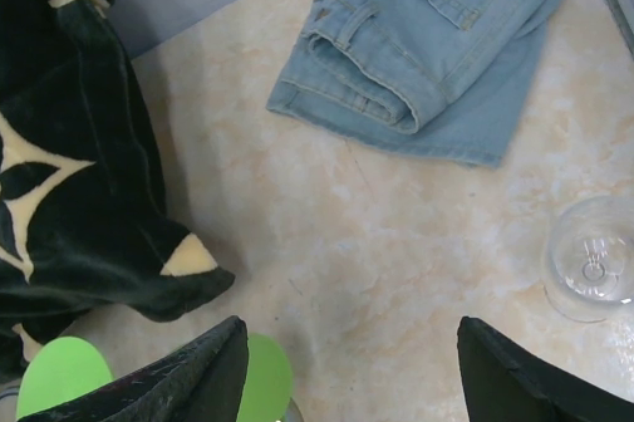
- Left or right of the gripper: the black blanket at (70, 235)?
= left
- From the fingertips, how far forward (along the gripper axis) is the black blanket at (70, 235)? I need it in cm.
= 20.2
